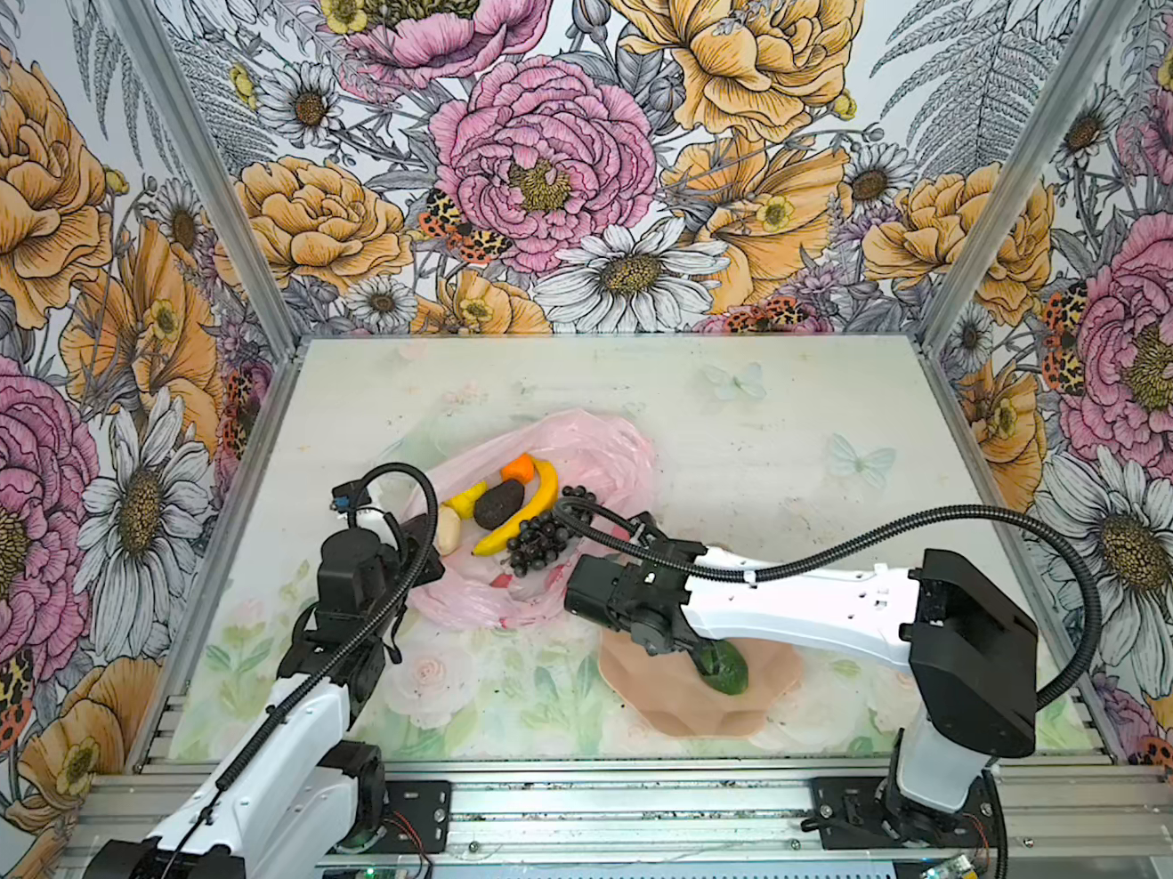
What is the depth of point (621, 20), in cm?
86.5
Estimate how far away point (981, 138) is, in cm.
98.9
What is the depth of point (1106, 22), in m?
0.835
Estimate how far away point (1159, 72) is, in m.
0.789
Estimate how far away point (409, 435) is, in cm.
110.8
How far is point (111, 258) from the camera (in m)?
0.811
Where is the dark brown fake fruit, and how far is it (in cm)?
(494, 504), 95.6 cm
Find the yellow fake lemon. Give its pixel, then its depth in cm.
(465, 503), 95.7 cm
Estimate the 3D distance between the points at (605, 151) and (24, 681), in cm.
94.3
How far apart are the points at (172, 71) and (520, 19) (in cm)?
46.2
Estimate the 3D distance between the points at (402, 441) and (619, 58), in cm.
65.6
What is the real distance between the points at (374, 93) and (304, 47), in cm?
9.8
